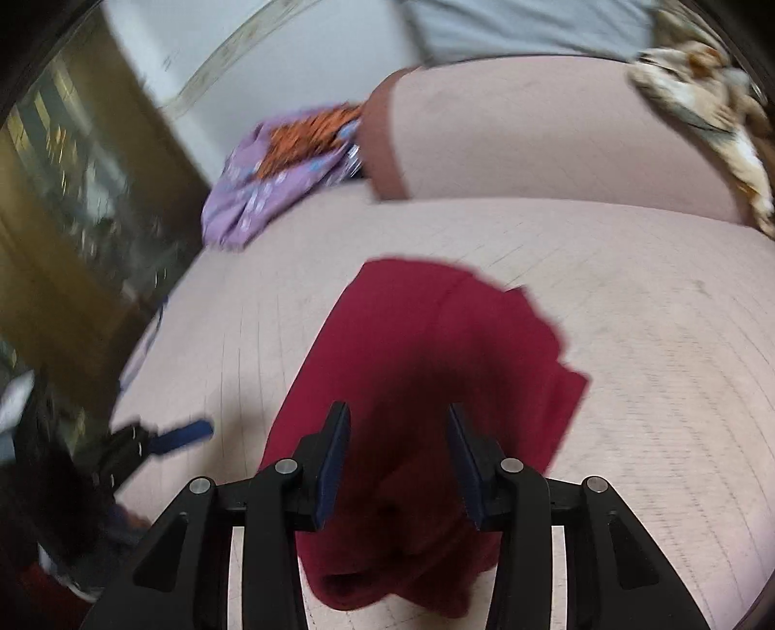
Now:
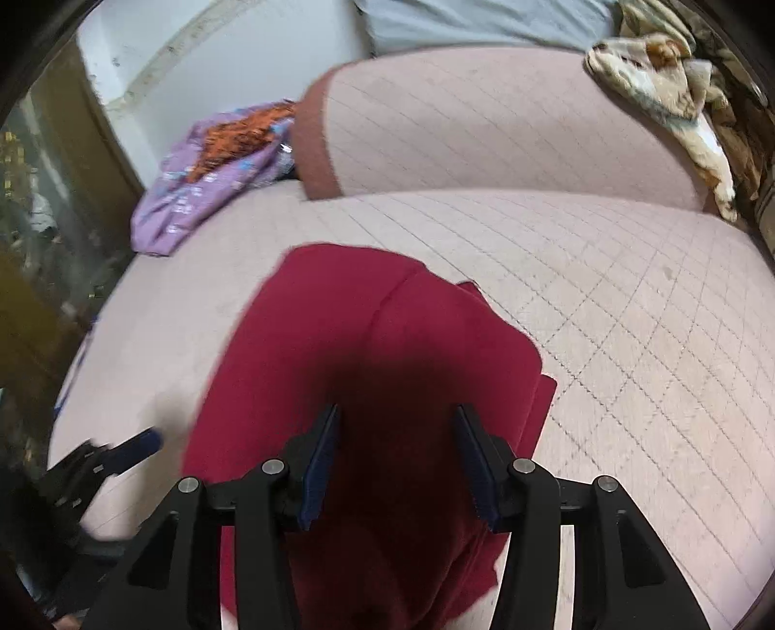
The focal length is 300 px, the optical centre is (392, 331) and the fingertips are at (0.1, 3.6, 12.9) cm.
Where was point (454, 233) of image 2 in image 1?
[512, 239]
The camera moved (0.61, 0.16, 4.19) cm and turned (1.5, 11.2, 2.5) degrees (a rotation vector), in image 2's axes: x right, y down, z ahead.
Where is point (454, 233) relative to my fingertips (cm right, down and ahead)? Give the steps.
In image 1: (512, 239)
Lens distortion: too large to triangulate
Depth by eye ≈ 29.6 cm
Right of the camera ≈ 6.4 cm
Down from the camera ≈ -10.2 cm
From the fingertips = (right, down, depth) - fingertips = (6.4, -10.2, 29.6) - (0.1, 3.6, 12.9) = (6.3, -13.8, 16.7) cm
Between the fingers? no
